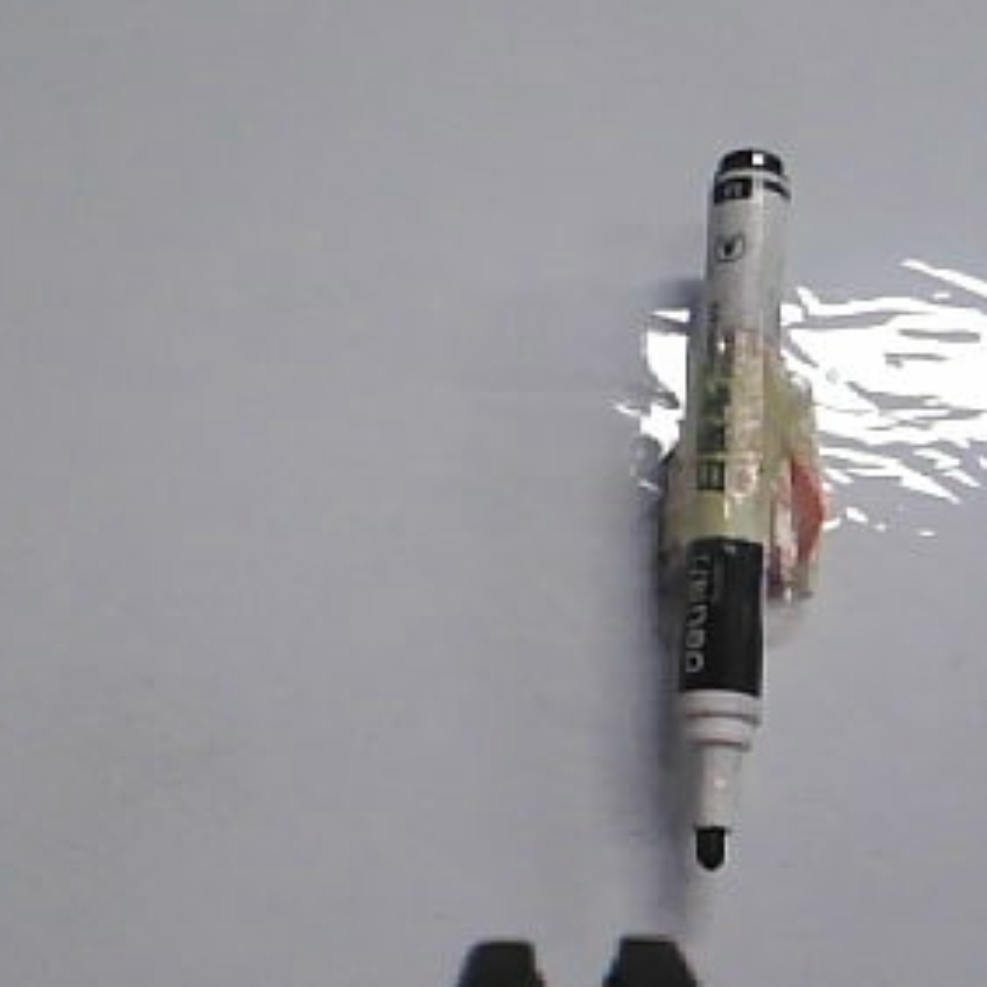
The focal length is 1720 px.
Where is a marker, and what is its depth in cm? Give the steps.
Location: (740, 313)
Edge pixels: (704, 865), (745, 153)
Size in the image = √((745 - 704)² + (865 - 153)²) = 713 px
Physical size ≈ 13.5 cm
Distance = focal length · physical size / size in the image = 1720 · 13.5 / 713 = 32.6 cm
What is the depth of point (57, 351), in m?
0.340
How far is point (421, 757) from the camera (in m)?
0.313
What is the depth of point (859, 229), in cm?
36.0
